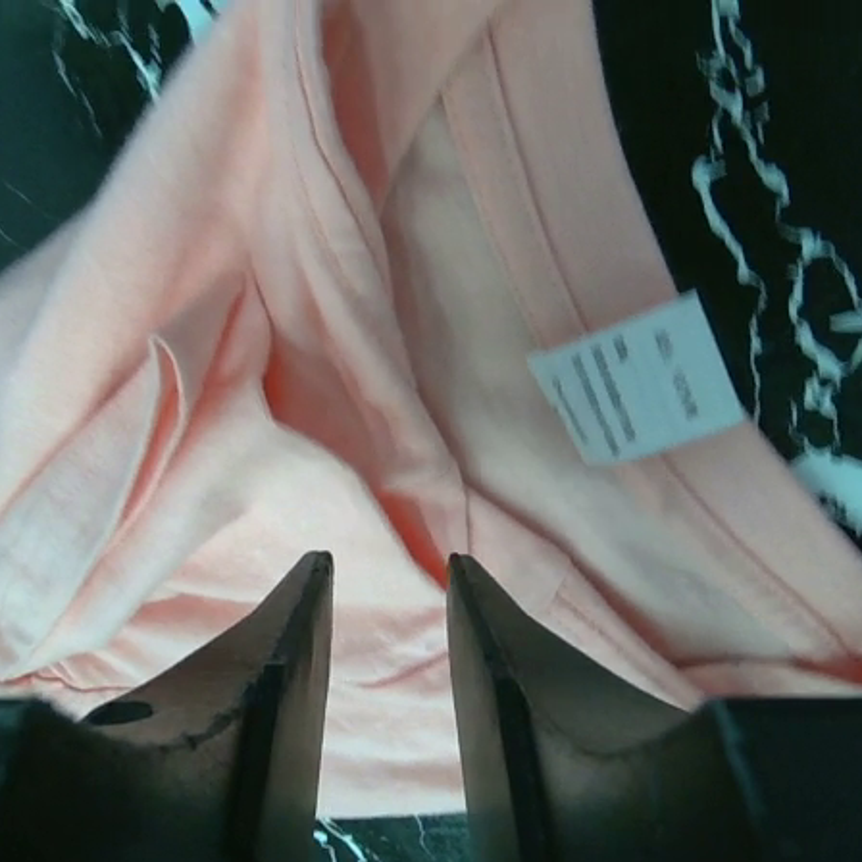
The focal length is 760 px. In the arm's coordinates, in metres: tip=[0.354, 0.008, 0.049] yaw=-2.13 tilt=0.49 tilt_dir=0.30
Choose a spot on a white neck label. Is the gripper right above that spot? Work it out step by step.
White neck label: pixel (620, 376)
Spot straight below the gripper: (430, 500)
Error right in the picture ≈ 0.037 m
Error up in the picture ≈ 0.036 m
Picture right, in the arm's axes = (cos(yaw), sin(yaw)) = (cos(-2.13), sin(-2.13)) = (-0.531, -0.848)
Picture up, in the arm's axes = (-sin(yaw), cos(yaw)) = (0.848, -0.531)
Move = error right * picture right + error up * picture up = 0.037 * (-0.531, -0.848) + 0.036 * (0.848, -0.531) = (0.011, -0.050) m
New position = tip + move = (0.354, 0.008) + (0.011, -0.050) = (0.365, -0.042) m
Length of the move = sqrt(0.011^2 + (-0.050)^2) = 0.051 m
Lined up (within 0.02 m)? 0.051 >= 0.02, so no
